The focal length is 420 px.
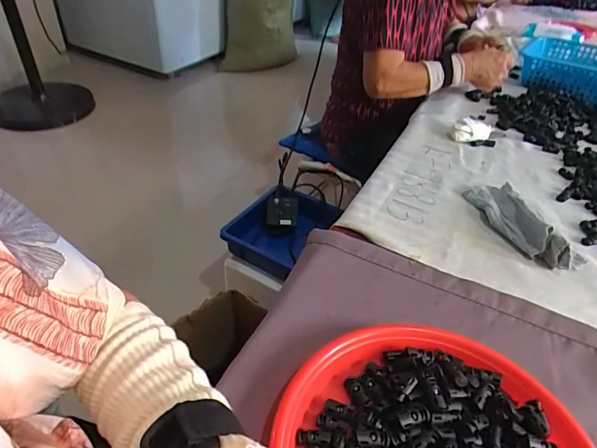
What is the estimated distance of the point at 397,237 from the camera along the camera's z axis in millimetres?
568

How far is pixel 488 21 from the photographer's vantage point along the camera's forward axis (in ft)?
5.13

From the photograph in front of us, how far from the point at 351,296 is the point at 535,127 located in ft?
2.02

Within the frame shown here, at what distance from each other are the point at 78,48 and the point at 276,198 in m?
1.93

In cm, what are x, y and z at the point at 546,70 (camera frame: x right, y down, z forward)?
(58.7, -36.3, 101.5)

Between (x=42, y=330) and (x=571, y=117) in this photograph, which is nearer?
(x=42, y=330)

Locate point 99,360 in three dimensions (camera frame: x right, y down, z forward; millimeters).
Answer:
(-123, 84, 258)

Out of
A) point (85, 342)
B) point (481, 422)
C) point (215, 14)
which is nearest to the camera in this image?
point (85, 342)

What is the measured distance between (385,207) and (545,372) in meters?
0.29

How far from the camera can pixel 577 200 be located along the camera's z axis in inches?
26.28

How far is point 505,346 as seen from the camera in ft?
1.47

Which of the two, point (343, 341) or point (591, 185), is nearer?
point (343, 341)

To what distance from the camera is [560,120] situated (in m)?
0.87

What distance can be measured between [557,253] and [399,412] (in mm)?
313

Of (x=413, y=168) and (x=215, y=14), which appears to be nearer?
(x=413, y=168)

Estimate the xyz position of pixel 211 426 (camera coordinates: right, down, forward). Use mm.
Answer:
(-44, 103, 213)

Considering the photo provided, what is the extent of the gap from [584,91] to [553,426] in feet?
2.95

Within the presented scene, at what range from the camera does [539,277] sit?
53.6 cm

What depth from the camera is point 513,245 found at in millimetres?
570

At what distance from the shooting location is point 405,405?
0.37 meters

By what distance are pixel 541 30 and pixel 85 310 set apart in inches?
58.95

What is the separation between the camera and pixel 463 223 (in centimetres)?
61.3

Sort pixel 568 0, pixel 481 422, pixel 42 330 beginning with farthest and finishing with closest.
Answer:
pixel 568 0, pixel 481 422, pixel 42 330
